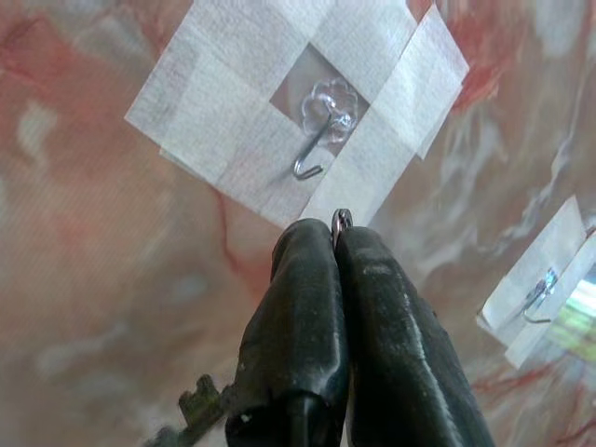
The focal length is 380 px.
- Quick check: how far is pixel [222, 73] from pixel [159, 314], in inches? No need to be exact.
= 3
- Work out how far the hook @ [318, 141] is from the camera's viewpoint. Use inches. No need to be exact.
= 6
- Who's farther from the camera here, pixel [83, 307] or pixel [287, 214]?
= pixel [287, 214]
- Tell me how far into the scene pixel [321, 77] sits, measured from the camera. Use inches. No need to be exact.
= 5
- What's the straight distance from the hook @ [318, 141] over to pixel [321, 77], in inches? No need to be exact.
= 1
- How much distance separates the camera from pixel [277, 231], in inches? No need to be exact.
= 6
